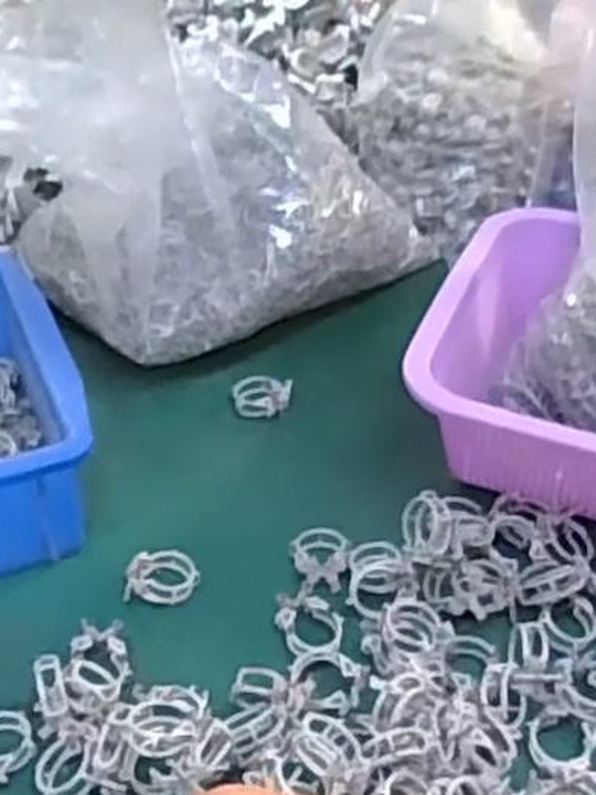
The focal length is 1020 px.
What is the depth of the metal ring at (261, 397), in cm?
55.9
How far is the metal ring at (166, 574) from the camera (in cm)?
46.7
